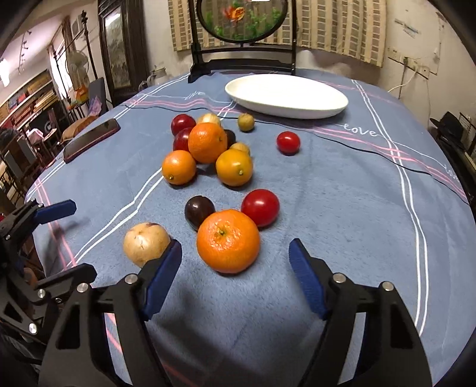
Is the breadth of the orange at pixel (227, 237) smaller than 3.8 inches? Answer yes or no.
yes
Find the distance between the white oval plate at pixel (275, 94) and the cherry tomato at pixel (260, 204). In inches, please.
12.8 inches
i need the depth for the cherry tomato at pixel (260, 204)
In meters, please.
0.141 meters
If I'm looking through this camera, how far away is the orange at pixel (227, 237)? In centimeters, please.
11.3 centimeters
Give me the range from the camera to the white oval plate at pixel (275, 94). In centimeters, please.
36.0 centimeters
